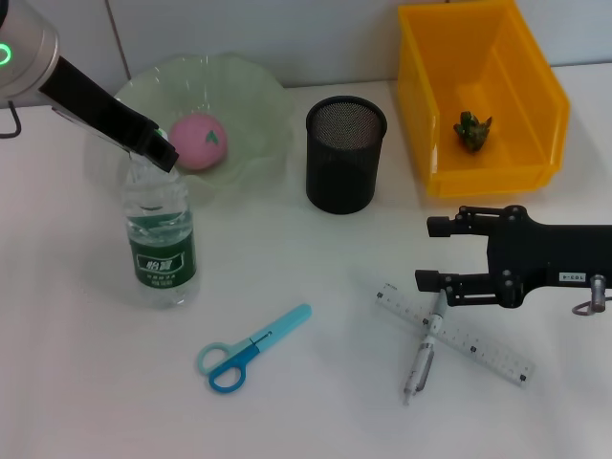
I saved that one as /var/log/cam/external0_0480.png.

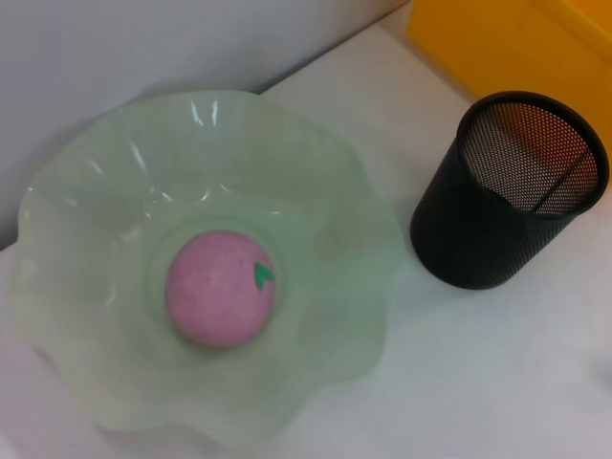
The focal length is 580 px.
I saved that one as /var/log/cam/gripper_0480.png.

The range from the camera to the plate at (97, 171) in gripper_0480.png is thirty-six centimetres.
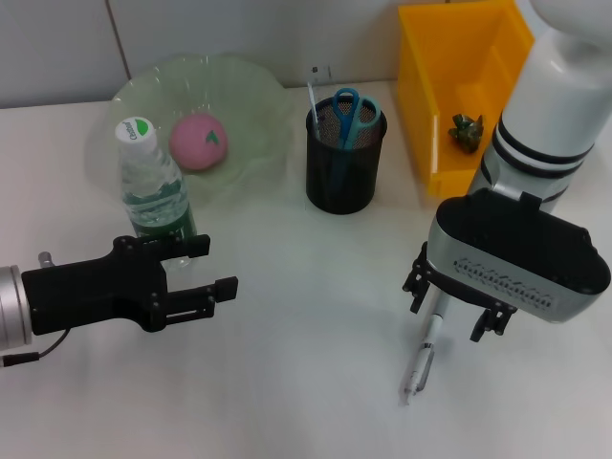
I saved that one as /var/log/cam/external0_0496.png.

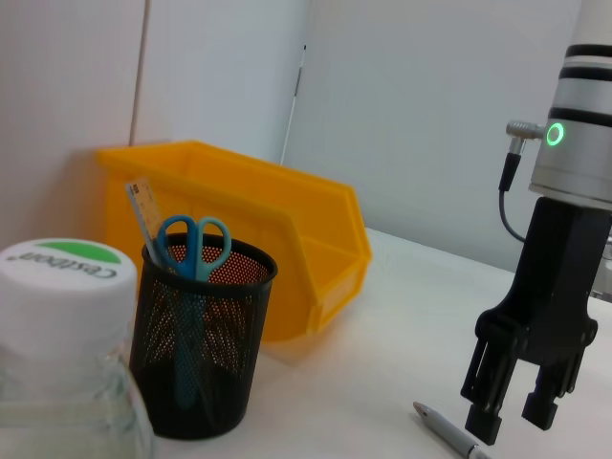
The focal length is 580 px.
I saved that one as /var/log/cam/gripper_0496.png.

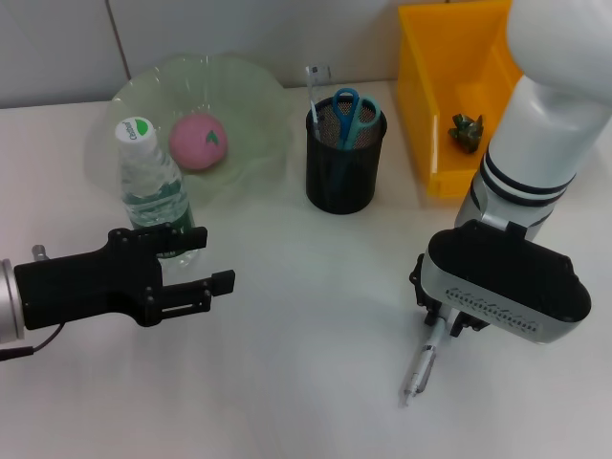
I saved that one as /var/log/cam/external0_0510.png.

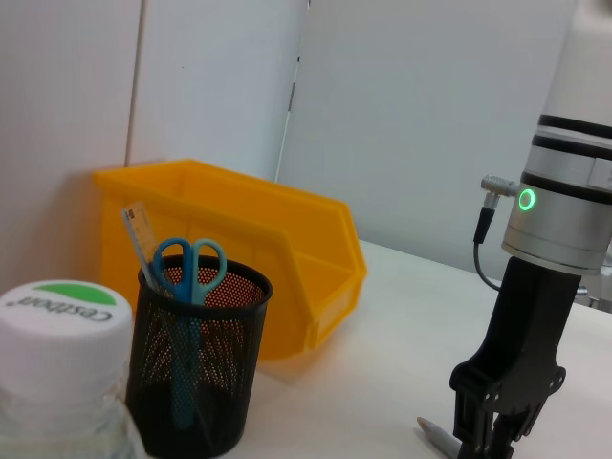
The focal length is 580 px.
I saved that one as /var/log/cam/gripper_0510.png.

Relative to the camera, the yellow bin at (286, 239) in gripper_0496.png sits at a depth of forty-three centimetres.
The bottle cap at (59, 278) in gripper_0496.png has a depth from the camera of thirteen centimetres.
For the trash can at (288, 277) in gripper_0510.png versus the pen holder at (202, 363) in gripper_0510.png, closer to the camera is the pen holder.
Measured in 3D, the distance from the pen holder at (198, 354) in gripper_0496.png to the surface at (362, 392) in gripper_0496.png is sixteen centimetres.
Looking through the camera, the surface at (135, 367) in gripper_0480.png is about thirty-five centimetres away.
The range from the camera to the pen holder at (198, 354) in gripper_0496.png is thirty-four centimetres.
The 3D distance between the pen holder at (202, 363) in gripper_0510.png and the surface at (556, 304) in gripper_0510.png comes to twenty centimetres.
